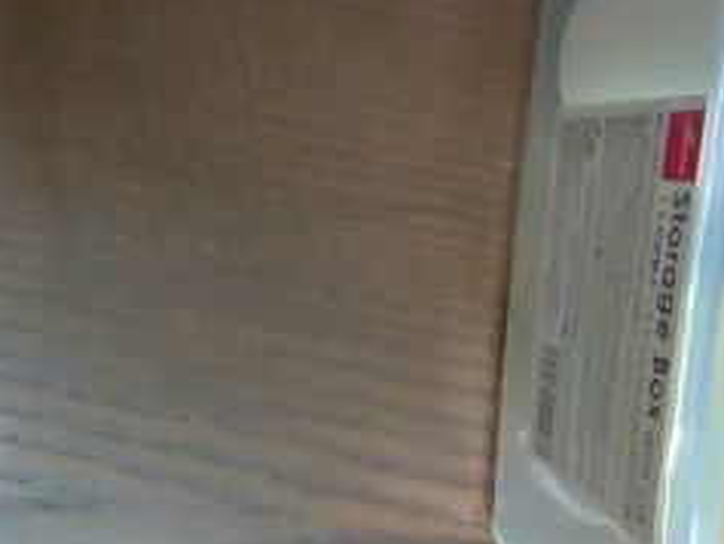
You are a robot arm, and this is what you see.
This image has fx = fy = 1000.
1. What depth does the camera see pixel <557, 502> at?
About 236 millimeters
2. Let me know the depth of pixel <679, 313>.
About 186 millimeters
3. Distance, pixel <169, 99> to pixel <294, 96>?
About 31 millimeters
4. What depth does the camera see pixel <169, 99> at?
About 238 millimeters
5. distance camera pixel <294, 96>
About 247 millimeters
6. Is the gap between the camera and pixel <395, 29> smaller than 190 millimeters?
Nope
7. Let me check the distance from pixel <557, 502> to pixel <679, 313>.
About 68 millimeters
